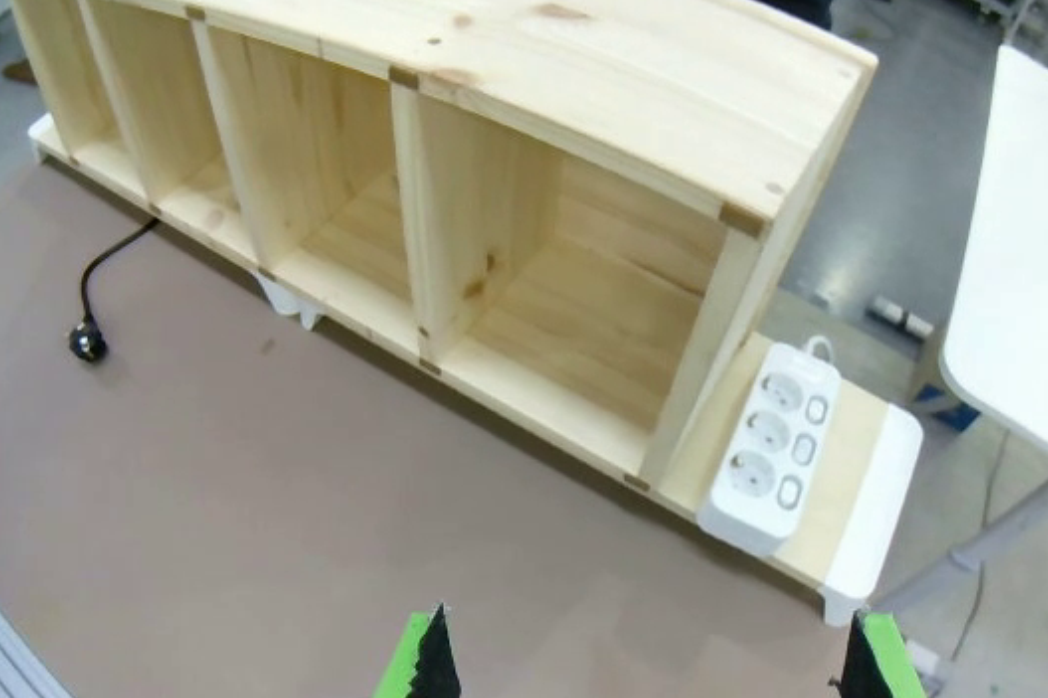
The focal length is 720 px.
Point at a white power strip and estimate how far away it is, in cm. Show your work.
Position in the image: (758, 496)
Edges: (733, 433), (816, 468)
Apparent span = sqrt((816 - 733)**2 + (468 - 433)**2) = 90 px
True span ~ 7.0 cm
Depth = focal length * true span / apparent span = 720 * 7.0 / 90 = 56.0 cm
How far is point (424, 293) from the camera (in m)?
0.492
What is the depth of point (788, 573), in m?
0.551
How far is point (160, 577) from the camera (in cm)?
49.7
